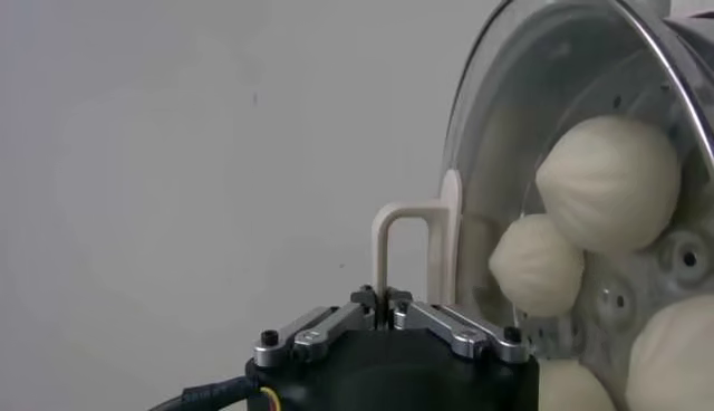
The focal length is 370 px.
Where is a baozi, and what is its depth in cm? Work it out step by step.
Location: (608, 171)
Edge pixels: (570, 239), (653, 128)
Apparent size = √((653 − 570)² + (239 − 128)²) = 139 px
Real size ≈ 7.0 cm
Distance from the camera = focal length × real size ÷ apparent size = 370 × 7.0 ÷ 139 = 18.6 cm
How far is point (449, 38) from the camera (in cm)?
48.3
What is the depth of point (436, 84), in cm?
49.4
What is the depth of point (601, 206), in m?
0.185
